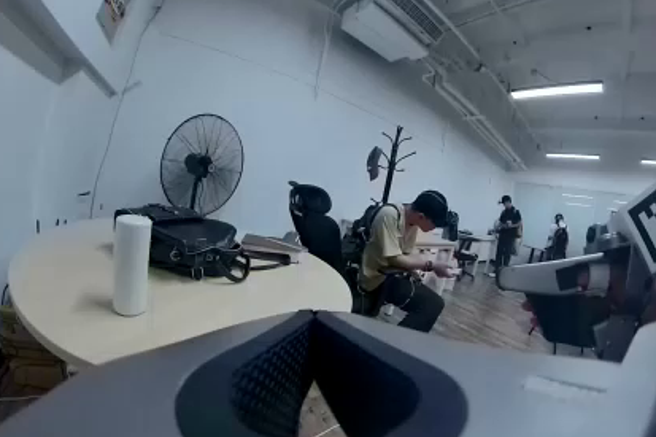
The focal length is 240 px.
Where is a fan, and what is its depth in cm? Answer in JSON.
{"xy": [204, 153], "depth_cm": 168.6}
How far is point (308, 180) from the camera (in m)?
2.48
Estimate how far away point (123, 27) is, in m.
1.16
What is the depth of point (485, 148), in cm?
453.0
